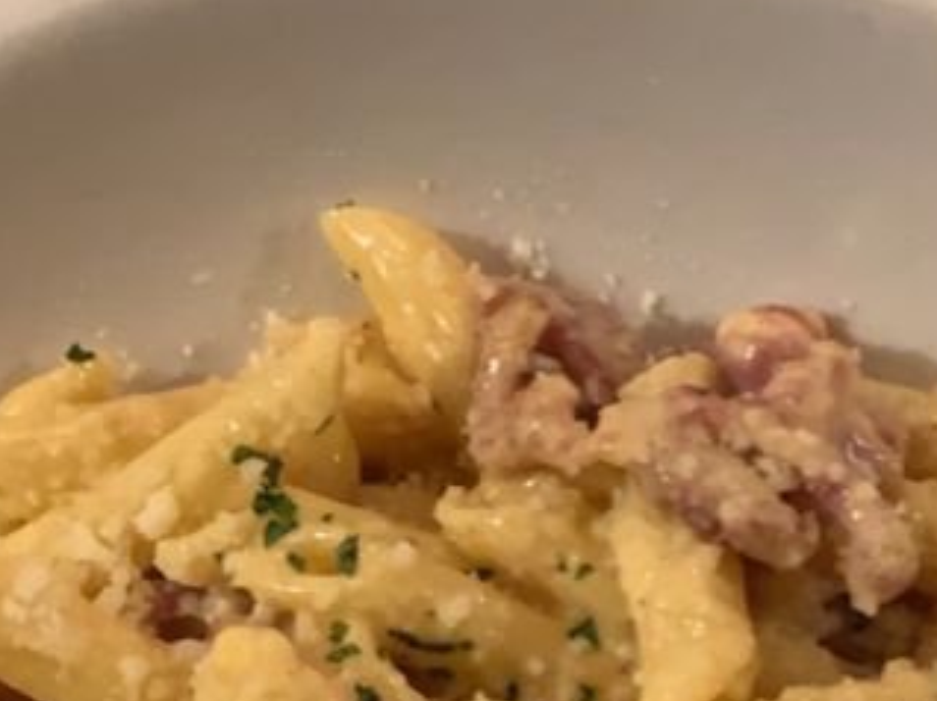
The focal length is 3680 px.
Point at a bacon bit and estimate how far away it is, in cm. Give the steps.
Pixel: (776, 452)
Edges: (664, 390), (914, 555)
Size in pixels = sqrt((914 - 664)**2 + (555 - 390)**2) = 300 px
True size ~ 2.8 cm
Distance = focal length * true size / size in pixels = 3680 * 2.8 / 300 = 34.3 cm
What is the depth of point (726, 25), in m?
0.358
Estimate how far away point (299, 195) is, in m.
0.380
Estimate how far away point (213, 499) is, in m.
0.350
